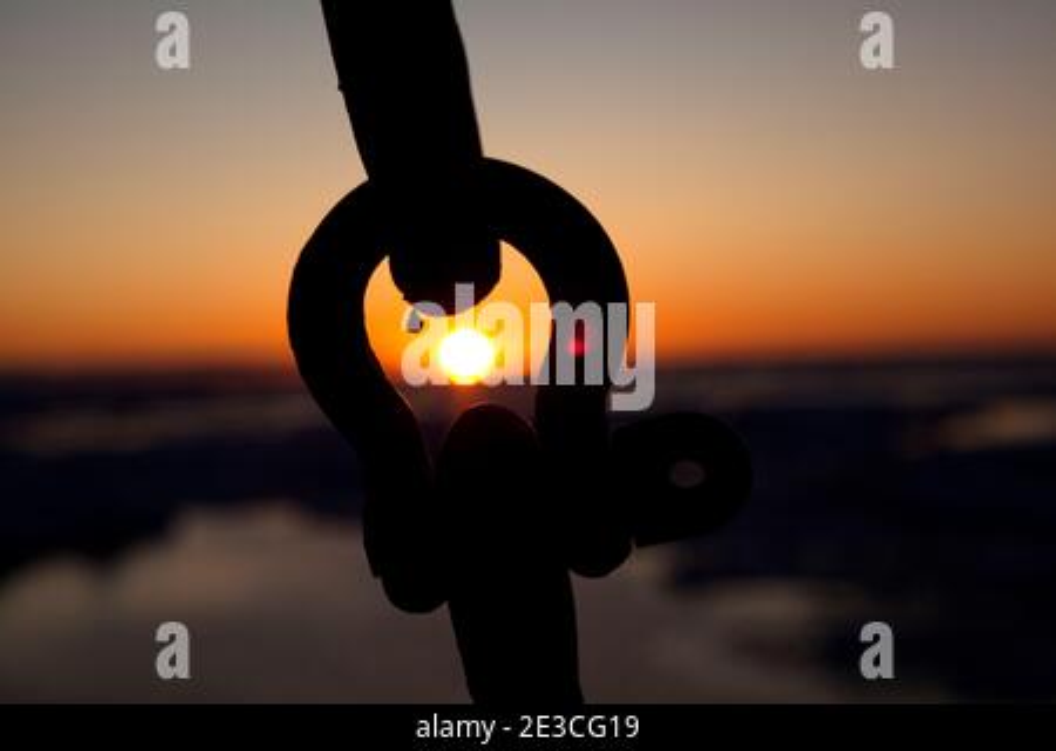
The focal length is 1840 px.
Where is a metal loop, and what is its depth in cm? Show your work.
Location: (393, 418)
Edge pixels: (444, 597), (482, 160)
Size in pixels = sqrt((482 - 444)^2 + (597 - 160)^2) = 439 px
Actual size ≈ 8.3 cm
Distance = focal length * actual size / size in pixels = 1840 * 8.3 / 439 = 34.8 cm
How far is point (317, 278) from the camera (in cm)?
35.2
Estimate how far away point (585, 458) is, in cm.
34.8
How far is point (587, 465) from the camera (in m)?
0.350
